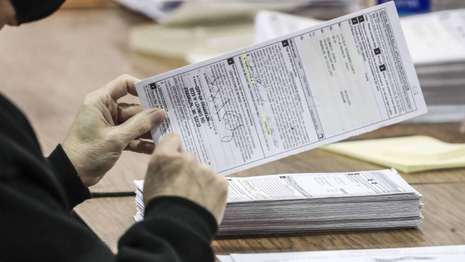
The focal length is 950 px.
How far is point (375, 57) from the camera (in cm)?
87.1
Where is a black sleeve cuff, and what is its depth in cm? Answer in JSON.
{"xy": [183, 214], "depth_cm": 73.1}
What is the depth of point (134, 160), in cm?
107.0
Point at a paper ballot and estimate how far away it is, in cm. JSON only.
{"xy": [289, 91], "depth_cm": 86.9}
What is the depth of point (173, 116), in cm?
85.0
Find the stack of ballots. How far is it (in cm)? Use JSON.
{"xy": [316, 204], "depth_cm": 85.1}
